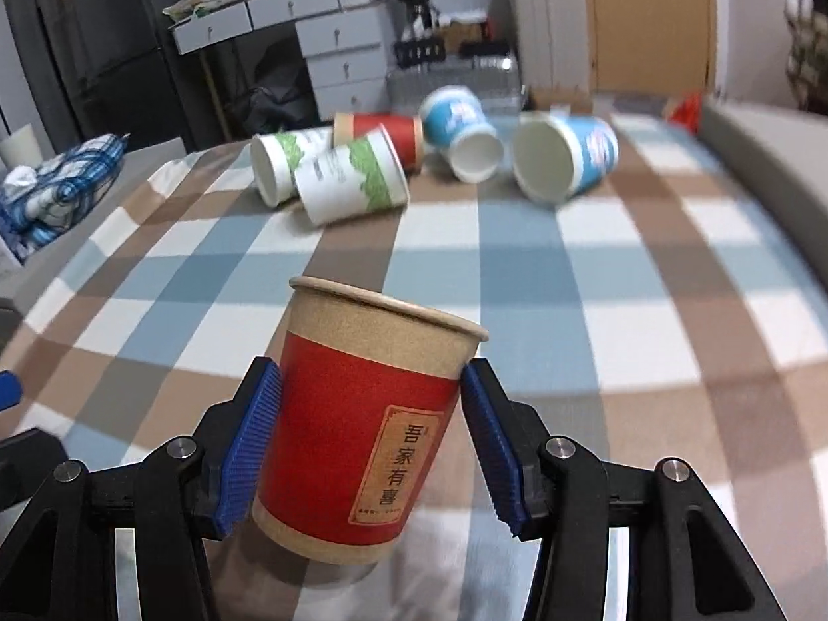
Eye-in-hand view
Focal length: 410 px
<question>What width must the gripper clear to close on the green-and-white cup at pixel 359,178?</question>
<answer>5.8 cm</answer>
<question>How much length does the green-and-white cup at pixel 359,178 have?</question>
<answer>8.2 cm</answer>
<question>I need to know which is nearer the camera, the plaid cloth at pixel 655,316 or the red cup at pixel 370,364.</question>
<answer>the red cup</answer>
